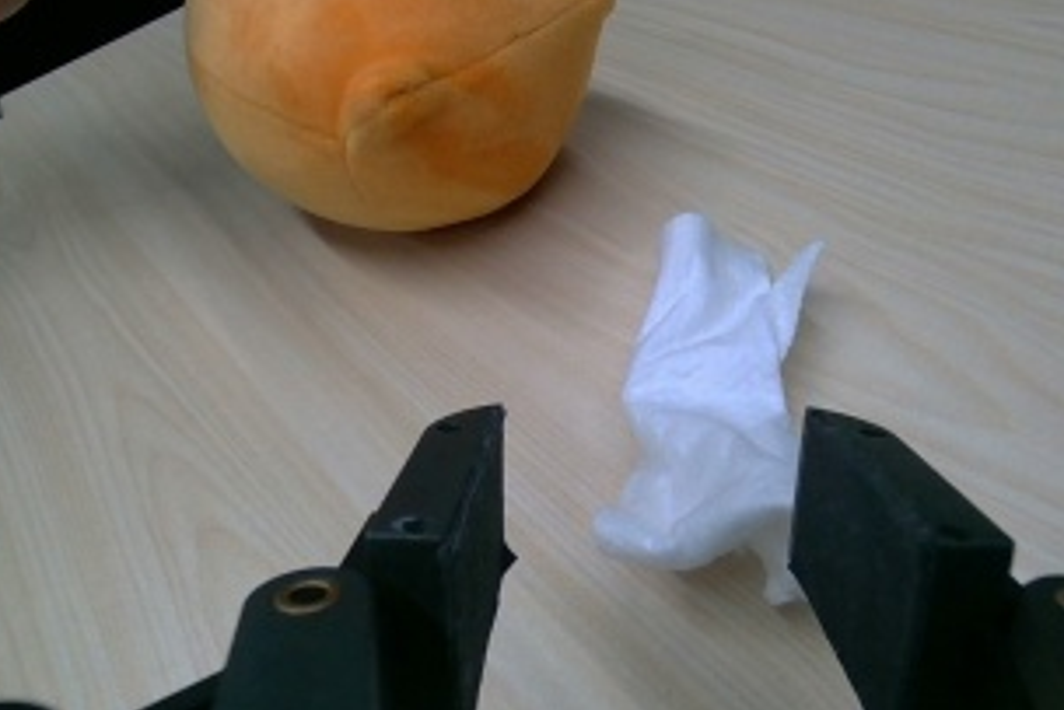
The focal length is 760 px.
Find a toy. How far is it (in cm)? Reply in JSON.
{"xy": [390, 96], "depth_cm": 21.5}
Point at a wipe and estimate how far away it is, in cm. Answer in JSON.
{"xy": [705, 505], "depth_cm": 15.8}
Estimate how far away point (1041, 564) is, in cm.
16.5
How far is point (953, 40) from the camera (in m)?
0.30
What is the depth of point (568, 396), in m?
0.22
